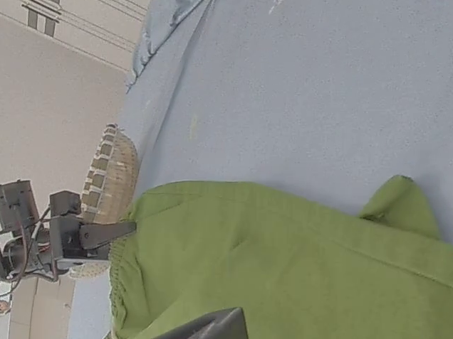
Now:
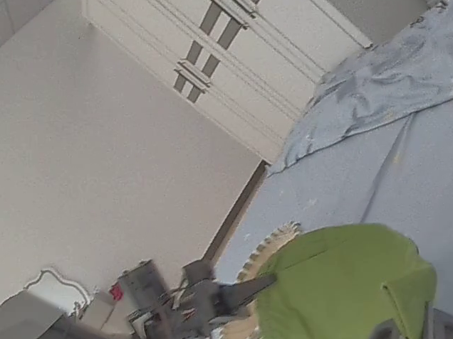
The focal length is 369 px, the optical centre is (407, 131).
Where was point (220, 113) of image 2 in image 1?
[79, 39]
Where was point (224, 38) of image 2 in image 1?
out of view
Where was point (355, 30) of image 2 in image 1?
out of view
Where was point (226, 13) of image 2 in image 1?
out of view
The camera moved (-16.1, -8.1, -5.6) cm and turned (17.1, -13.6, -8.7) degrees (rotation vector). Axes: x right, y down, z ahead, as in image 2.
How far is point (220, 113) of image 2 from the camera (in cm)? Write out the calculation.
Same point in image 1: (79, 39)
Lens distortion: too large to triangulate
Estimated depth ~ 227.4 cm
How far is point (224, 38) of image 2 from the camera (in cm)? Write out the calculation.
Same point in image 1: out of view, so can't triangulate
Estimated depth ~ 169.6 cm
